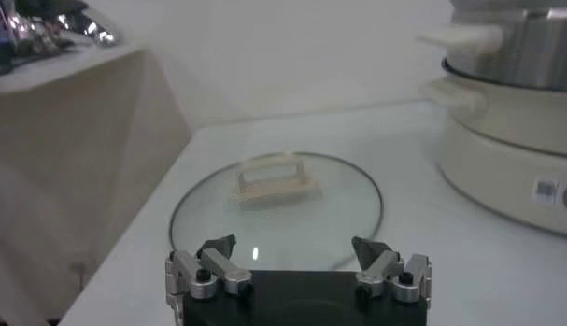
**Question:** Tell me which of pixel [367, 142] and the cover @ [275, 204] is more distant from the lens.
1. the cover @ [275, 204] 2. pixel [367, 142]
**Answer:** 2

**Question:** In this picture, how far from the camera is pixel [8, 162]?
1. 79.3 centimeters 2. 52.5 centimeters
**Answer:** 1

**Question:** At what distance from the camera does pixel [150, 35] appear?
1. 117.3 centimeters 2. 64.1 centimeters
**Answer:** 2

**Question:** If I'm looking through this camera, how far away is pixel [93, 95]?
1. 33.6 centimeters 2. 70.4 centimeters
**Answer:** 2

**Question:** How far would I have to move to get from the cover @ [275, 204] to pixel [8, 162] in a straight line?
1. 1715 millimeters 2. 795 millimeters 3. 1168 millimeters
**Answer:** 2

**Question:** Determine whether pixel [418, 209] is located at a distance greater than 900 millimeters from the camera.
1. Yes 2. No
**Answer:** 2

